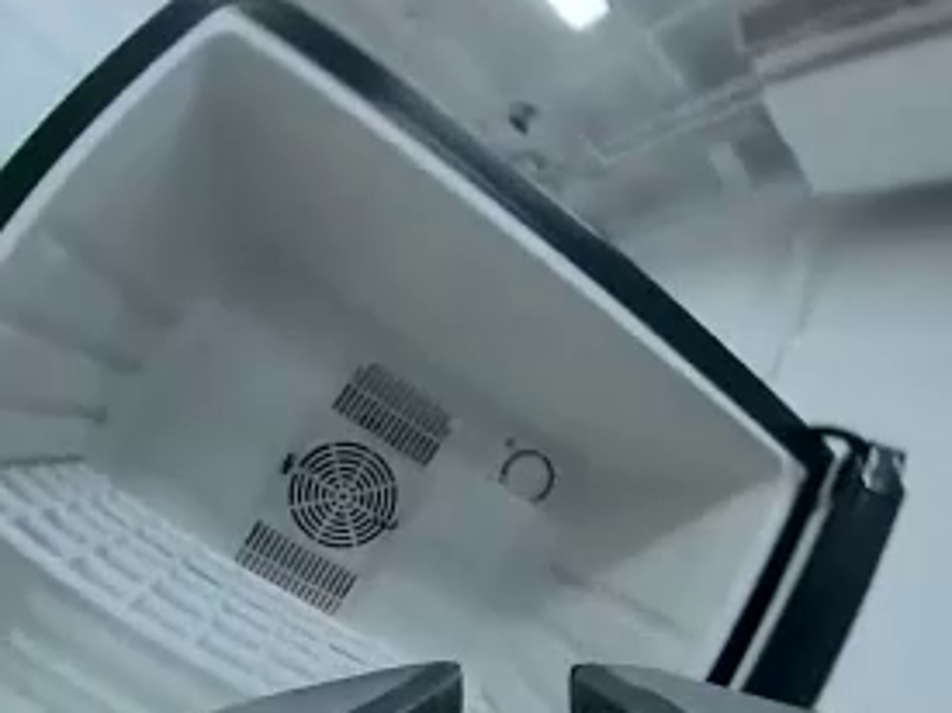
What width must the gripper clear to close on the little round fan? Something like 0.081 metres.
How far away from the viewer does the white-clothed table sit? The camera can't see the white-clothed table from here.
